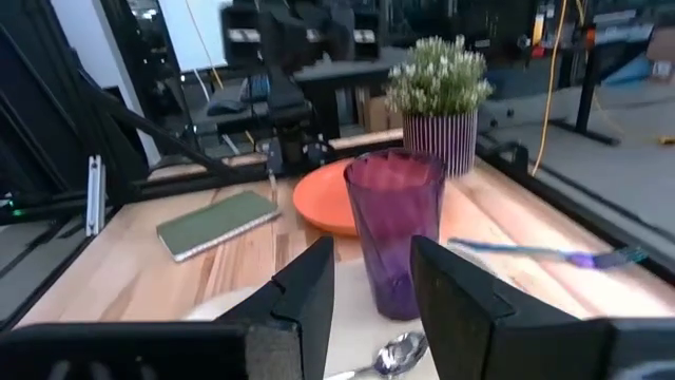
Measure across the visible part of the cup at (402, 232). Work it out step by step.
Real size ≈ 7.2 cm
Endpoints: (361, 242), (437, 225)
Apparent size = √((437 - 361)² + (242 - 225)²) = 78 px
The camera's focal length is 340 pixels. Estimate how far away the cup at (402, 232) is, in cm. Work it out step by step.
Distance from the camera = focal length · real size / apparent size = 340 · 7.2 / 78 = 31.4 cm
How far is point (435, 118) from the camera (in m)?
0.576
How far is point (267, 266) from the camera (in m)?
0.461
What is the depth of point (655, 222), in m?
1.854
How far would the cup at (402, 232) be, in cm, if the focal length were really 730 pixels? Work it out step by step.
Distance from the camera = focal length · real size / apparent size = 730 · 7.2 / 78 = 67.4 cm
